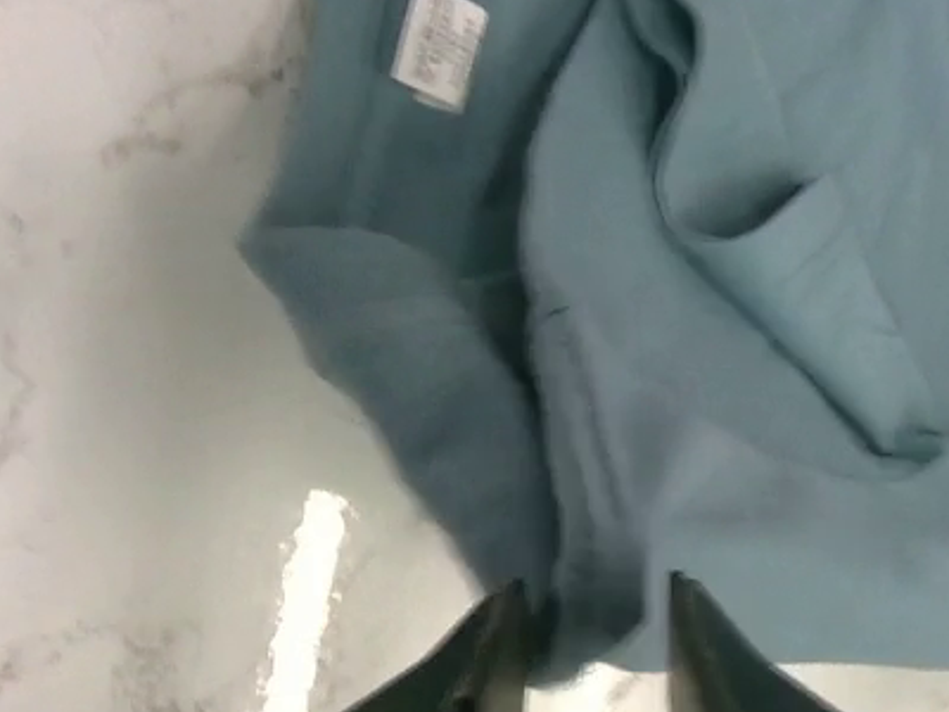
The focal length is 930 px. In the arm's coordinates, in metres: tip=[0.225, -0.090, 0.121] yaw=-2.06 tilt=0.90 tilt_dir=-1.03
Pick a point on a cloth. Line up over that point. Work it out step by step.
Cloth: at (864, 269)
Where the gripper would land: (495, 562)
Offset right in the picture ≈ 0.161 m
Offset up in the picture ≈ 0.065 m
Picture right, in the arm's axes = (cos(yaw), sin(yaw)) = (cos(-2.06), sin(-2.06)) = (-0.470, -0.883)
Picture up, in the arm's axes = (-sin(yaw), cos(yaw)) = (0.883, -0.470)
Move = offset right × picture right + offset up × picture up = 0.161 × (-0.470, -0.883) + 0.065 × (0.883, -0.470) = (-0.018, -0.173) m
New position = tip + move = (0.225, -0.090) + (-0.018, -0.173) = (0.207, -0.263) m
Length of the move = √((-0.018)² + (-0.173)²) = 0.174 m
Lined up before moving (within 0.02 m)? 0.174 ≥ 0.02, so no
